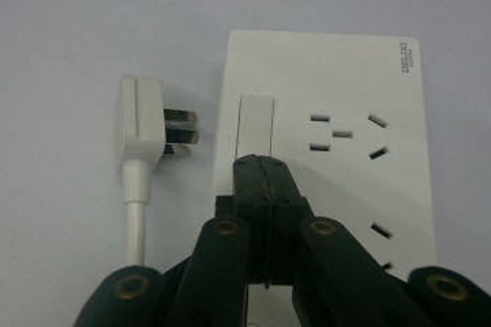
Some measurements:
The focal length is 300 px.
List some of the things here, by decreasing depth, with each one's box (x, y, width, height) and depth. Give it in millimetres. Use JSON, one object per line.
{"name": "white power strip", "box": [210, 31, 225, 296], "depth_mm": 120}
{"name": "white power plug", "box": [115, 75, 83, 191], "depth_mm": 112}

